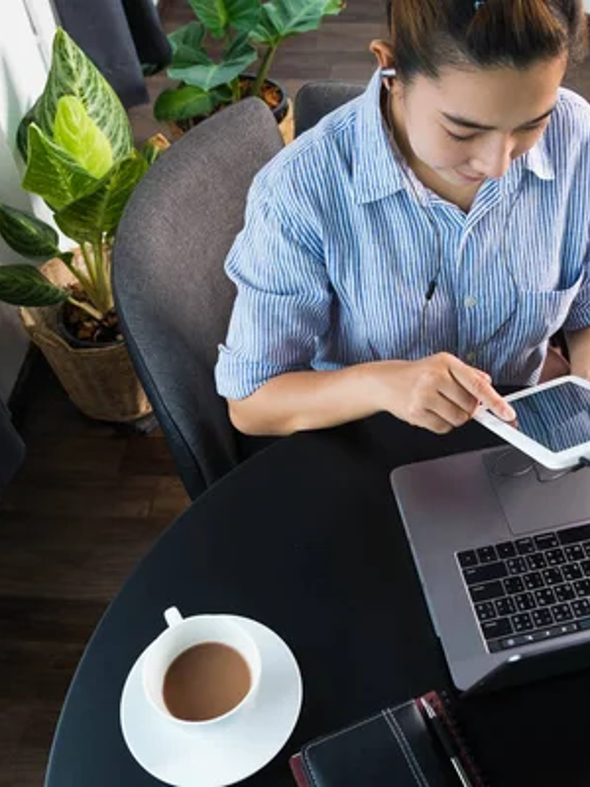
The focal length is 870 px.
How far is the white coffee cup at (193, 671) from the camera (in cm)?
77.1
